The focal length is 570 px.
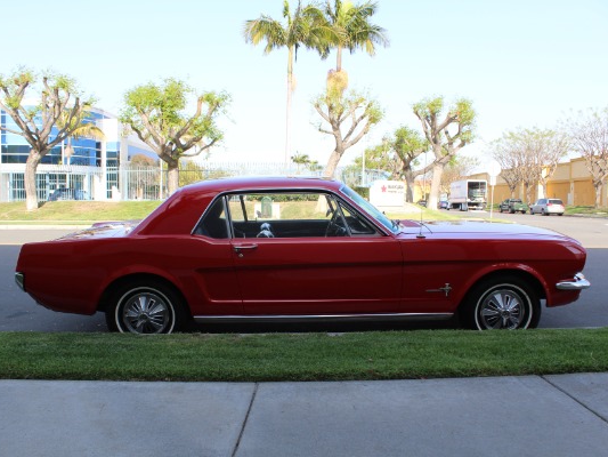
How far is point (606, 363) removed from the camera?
432cm

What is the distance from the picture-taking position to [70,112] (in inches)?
1200

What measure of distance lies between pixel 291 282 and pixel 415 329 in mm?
1630

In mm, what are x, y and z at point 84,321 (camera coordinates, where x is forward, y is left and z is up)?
(6618, 2578, -1094)

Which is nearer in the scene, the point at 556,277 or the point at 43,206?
the point at 556,277

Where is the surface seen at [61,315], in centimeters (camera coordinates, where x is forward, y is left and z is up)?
(692, 299, -108)

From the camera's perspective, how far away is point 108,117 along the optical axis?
6921 cm

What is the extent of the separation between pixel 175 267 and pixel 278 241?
1.01 m

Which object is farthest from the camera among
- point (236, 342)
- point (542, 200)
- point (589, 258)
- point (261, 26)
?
point (542, 200)

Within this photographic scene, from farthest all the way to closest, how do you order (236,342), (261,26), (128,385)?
(261,26), (236,342), (128,385)

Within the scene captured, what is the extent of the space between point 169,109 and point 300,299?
88.6 ft

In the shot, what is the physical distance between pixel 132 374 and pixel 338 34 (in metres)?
28.4

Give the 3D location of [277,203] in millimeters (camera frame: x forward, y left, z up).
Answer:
(5868, 273, 254)

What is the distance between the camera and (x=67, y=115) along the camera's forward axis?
101 feet

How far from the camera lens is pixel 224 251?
5.31 m

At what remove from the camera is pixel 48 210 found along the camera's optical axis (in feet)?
98.5

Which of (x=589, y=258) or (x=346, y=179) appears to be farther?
(x=346, y=179)

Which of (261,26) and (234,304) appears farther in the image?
(261,26)

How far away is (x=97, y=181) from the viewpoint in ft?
131

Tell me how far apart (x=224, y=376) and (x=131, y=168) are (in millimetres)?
32492

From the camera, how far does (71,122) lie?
3100 centimetres

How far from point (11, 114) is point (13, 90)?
1.24m

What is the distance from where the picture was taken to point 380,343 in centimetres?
487
